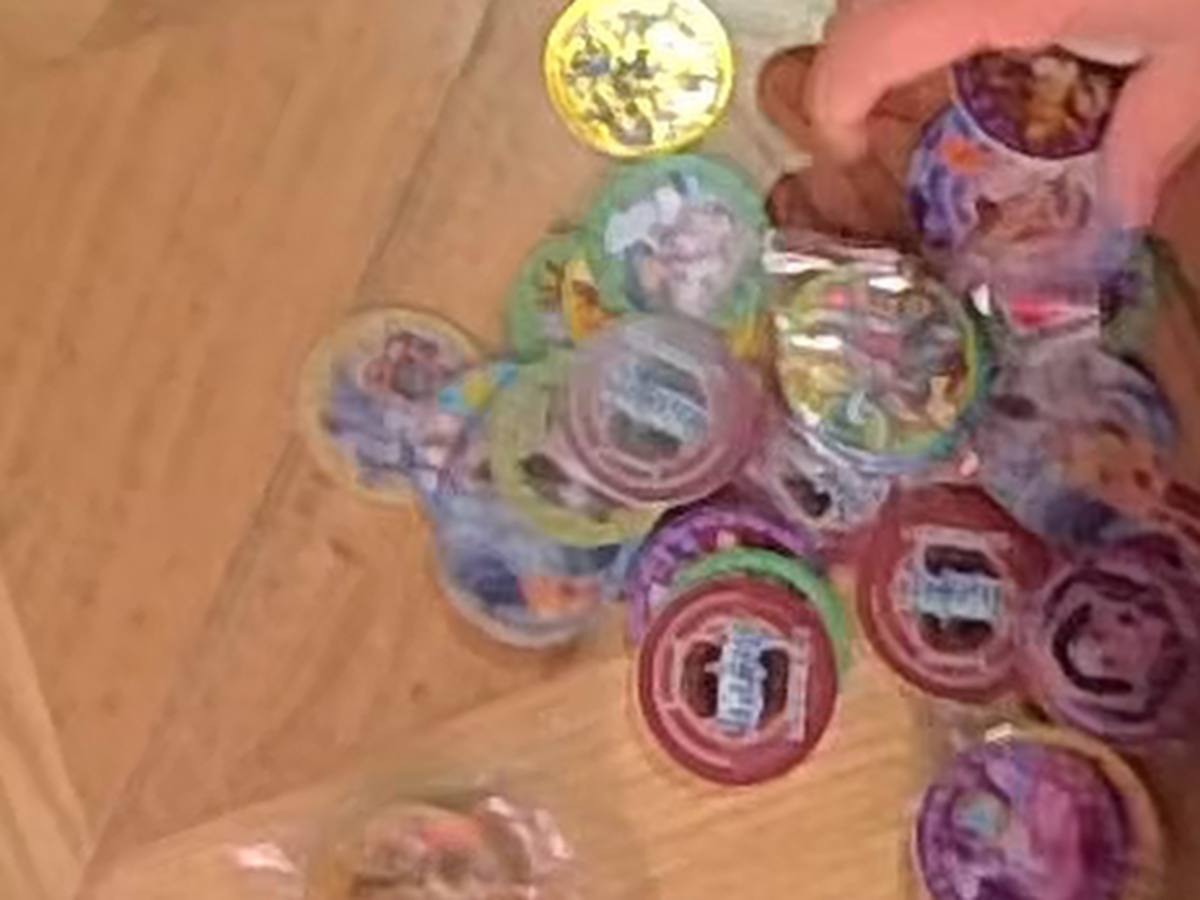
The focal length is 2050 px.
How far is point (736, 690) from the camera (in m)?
0.46
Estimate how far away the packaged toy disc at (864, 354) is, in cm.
48.1
